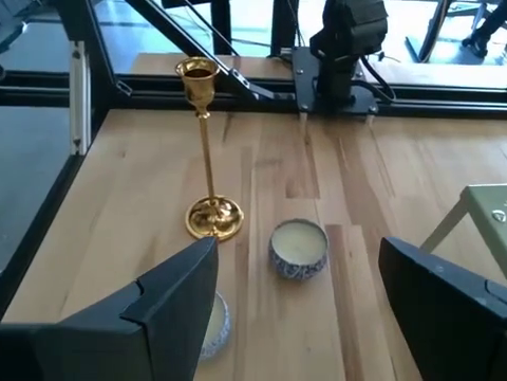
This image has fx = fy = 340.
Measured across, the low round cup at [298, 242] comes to 2in.
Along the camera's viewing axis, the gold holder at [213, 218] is 15in out.
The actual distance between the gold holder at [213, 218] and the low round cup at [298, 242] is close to 4in.
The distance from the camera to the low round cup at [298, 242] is 14in.
